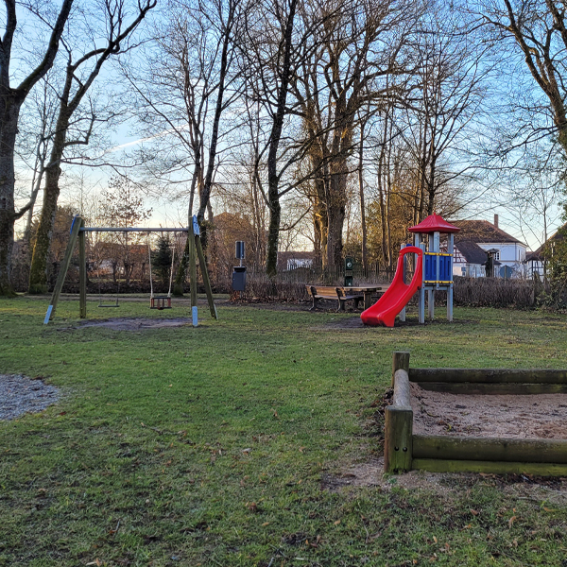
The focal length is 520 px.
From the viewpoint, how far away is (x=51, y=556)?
2393mm

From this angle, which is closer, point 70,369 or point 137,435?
point 137,435

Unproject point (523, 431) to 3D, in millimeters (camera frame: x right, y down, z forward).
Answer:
(1739, 1074, 3787)

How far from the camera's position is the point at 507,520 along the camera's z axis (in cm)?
264

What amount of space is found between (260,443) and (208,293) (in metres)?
9.11

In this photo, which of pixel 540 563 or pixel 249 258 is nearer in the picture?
pixel 540 563

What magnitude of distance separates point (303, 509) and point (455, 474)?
971mm

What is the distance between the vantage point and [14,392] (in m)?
5.40

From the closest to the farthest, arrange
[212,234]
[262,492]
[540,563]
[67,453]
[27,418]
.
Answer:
[540,563] < [262,492] < [67,453] < [27,418] < [212,234]

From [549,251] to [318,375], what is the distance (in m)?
13.5

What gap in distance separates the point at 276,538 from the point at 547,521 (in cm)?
136

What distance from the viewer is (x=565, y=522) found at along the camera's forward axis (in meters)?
2.61

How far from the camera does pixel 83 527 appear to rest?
264 centimetres

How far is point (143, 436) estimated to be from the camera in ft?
13.2

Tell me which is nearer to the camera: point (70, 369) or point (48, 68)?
point (70, 369)

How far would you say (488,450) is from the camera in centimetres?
303

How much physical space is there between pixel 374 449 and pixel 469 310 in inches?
544

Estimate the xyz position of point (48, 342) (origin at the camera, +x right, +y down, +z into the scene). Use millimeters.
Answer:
(-3998, 1006, 8883)

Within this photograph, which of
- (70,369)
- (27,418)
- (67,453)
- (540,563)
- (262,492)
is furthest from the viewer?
(70,369)

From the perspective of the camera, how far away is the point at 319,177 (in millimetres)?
19938

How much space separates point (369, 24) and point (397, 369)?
17946 millimetres

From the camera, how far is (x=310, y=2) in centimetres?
1942

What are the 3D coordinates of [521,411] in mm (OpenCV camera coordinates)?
(1975, 1064, 4336)
